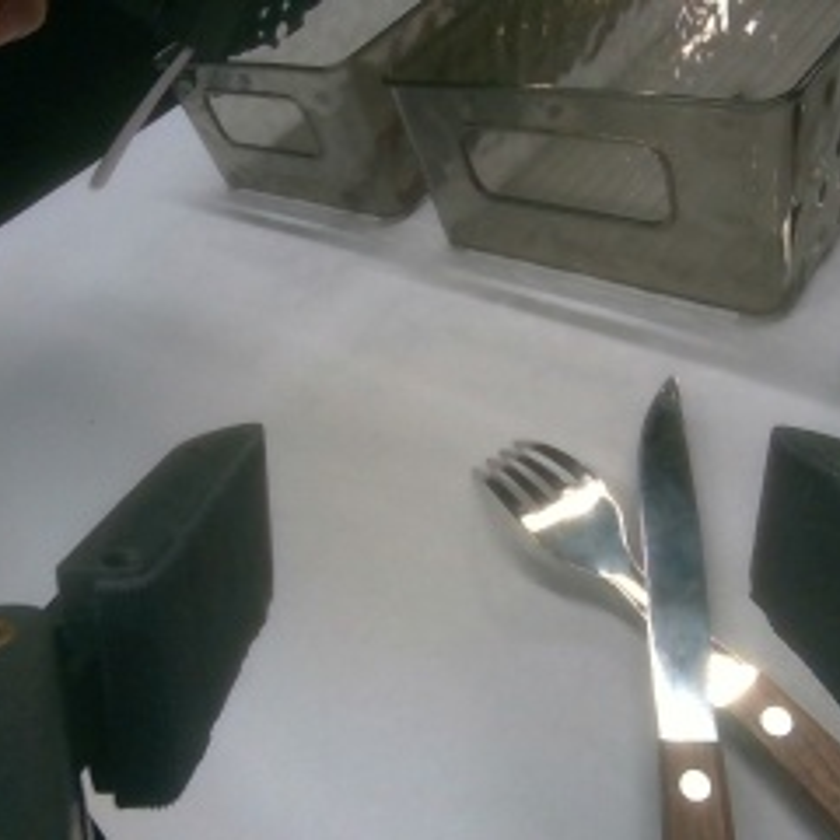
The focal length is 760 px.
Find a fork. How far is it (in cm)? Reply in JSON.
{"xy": [551, 491], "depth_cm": 21.3}
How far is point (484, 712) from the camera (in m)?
0.19
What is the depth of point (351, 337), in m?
0.31
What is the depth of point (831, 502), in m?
0.09
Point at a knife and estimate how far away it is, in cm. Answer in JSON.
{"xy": [694, 778], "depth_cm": 15.4}
